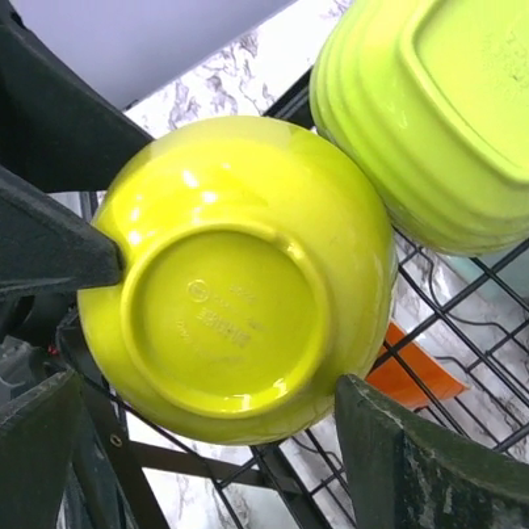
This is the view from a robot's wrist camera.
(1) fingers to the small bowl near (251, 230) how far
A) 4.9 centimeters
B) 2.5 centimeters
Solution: A)
